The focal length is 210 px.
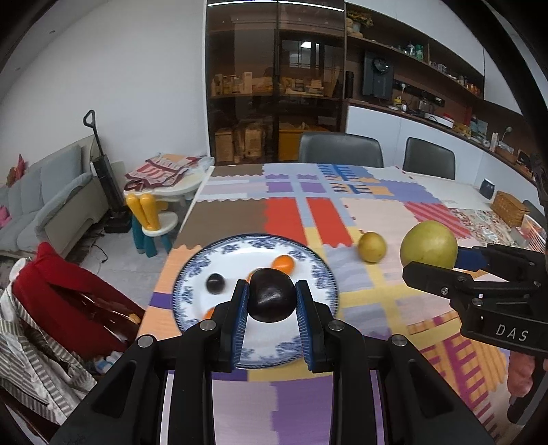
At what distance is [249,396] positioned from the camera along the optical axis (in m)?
0.163

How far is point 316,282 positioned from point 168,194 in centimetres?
107.8

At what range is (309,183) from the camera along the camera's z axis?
1.823ft

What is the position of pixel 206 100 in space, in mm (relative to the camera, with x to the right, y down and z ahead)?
(-381, -772, 1014)

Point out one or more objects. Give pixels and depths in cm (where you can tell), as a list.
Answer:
- wicker basket (510, 207)
- blue-and-white plate (240, 255): 32.1 cm

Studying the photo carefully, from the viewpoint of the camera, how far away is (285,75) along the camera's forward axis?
1.121 m

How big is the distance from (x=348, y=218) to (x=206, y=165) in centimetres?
105.4

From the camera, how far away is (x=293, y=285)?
11.1 centimetres

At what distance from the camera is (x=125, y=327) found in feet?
0.922

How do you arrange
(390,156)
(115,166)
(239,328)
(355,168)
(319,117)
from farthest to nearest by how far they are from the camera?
(115,166), (319,117), (390,156), (355,168), (239,328)

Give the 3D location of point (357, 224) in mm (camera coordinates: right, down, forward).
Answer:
(176, -17, 405)

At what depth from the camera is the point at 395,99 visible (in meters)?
1.213

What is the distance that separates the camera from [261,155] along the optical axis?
1.359 m

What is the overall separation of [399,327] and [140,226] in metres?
1.468

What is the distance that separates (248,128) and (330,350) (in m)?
1.415

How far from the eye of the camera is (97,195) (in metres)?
1.401

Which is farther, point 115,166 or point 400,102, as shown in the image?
point 115,166

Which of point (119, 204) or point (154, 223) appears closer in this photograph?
point (154, 223)
